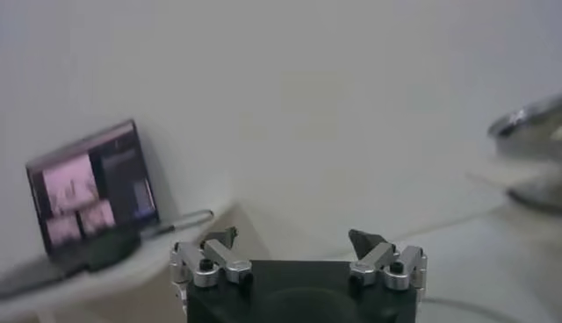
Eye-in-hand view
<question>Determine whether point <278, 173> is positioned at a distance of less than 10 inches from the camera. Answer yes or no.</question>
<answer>No.</answer>
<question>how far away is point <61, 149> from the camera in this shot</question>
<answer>About 31.9 inches.</answer>
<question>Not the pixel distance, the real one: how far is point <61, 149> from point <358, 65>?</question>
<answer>About 32.6 inches.</answer>
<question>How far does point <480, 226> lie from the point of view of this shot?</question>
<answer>About 21.8 inches.</answer>
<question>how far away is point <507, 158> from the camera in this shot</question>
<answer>About 12.0 inches.</answer>
